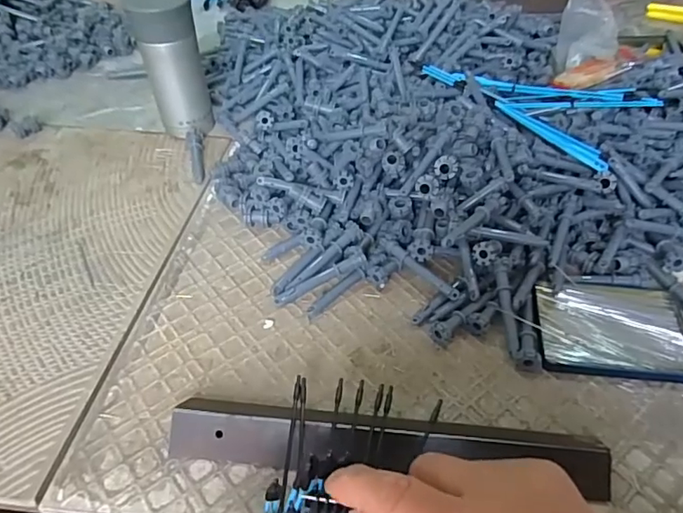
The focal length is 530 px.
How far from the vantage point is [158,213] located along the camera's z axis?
1.991 ft

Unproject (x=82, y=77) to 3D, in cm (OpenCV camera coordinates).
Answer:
(-39.6, -27.4, 83.5)

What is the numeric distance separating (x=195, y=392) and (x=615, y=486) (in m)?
0.327

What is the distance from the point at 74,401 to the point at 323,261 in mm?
241

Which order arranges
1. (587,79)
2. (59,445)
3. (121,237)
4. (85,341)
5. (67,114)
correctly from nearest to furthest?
(59,445) < (85,341) < (121,237) < (587,79) < (67,114)

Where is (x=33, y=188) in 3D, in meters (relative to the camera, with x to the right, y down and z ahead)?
(-0.360, -0.079, 0.642)

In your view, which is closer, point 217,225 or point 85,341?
point 85,341

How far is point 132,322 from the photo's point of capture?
49.6 cm

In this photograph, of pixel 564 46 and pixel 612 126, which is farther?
pixel 564 46

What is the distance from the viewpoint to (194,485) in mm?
388

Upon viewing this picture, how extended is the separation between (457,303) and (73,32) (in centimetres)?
76.7

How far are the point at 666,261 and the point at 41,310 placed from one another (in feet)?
1.937

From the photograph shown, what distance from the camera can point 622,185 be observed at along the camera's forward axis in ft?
1.794

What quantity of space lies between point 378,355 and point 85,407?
9.42 inches

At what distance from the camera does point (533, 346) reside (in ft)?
1.452

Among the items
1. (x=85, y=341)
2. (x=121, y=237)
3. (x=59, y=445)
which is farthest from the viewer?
(x=121, y=237)

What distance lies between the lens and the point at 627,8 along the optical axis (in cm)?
95.4

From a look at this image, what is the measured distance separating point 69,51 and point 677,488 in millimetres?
932

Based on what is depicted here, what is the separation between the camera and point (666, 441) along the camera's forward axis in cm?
38.9

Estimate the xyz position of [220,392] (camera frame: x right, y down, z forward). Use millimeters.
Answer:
(-98, 111, 441)

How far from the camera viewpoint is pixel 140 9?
59.9 centimetres

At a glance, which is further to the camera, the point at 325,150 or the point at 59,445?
the point at 325,150

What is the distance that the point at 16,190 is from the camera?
25.11 inches
